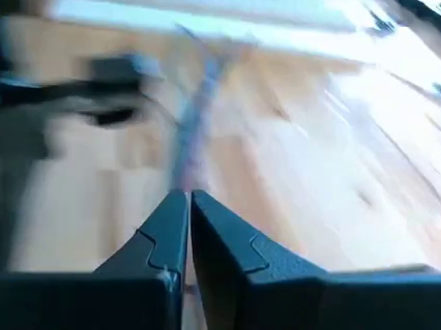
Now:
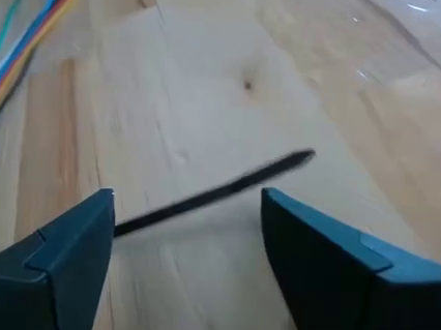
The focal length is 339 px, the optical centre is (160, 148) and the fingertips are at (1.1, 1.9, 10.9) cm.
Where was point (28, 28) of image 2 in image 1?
[191, 97]
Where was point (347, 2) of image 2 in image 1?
[408, 168]
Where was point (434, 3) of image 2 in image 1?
out of view
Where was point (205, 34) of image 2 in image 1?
[329, 156]
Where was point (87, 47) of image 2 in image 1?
[245, 129]
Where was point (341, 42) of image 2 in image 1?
[410, 192]
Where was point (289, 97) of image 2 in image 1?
[388, 214]
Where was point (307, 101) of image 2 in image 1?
[399, 220]
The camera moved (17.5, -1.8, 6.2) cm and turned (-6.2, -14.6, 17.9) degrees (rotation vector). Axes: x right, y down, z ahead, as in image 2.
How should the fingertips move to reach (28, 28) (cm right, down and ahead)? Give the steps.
In image 1: (191, 97)
Lens distortion: small
With the camera's turn undone = (191, 97) rotated by (6.2, 14.6, -17.9) degrees = (258, 34)
Parallax in x = 258 − 28 = 230 px
Pixels from centre = 258 − 160 = 98 px
Depth = (focal length × move right − pixels from centre × move ahead) / parallax = (339 × 17.5 − 98 × 6.2) / 230 = (5932.5 − 607.6) / 230 = 5324.9 / 230 = 23.2 cm
Right of the camera = (x − centre x) × depth / focal length = (28 − 160) × 23.2 / 339 = -9.0 cm
Down from the camera = (y − centre y) × depth / focal length = (28 − 148) × 23.2 / 339 = -8.2 cm
Offset = (right, down, depth) − fingertips = (-9.0, -8.2, 23.2) − (1.1, 1.9, 10.9) = (-10.1, -10.1, 12.3) cm
Would the fingertips close on that exact spot? no
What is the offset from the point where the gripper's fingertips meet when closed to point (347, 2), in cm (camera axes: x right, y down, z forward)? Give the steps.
In image 1: (408, 168)
Lens distortion: small
With the camera's turn undone = (408, 168) rotated by (6.2, 14.6, -17.9) degrees = (565, 16)
Parallax in x = 565 − 347 = 218 px
Pixels from centre = 565 − 160 = 405 px
Depth = (focal length × move right − pixels from centre × move ahead) / parallax = (339 × 17.5 − 405 × 6.2) / 218 = (5932.5 − 2511) / 218 = 3421.5 / 218 = 15.7 cm
Right of the camera = (x − centre x) × depth / focal length = (347 − 160) × 15.7 / 339 = 8.7 cm
Down from the camera = (y − centre y) × depth / focal length = (2 − 148) × 15.7 / 339 = -6.8 cm
Offset = (right, down, depth) − fingertips = (8.7, -6.8, 15.7) − (1.1, 1.9, 10.9) = (7.6, -8.7, 4.8) cm
Would the fingertips close on that exact spot? no
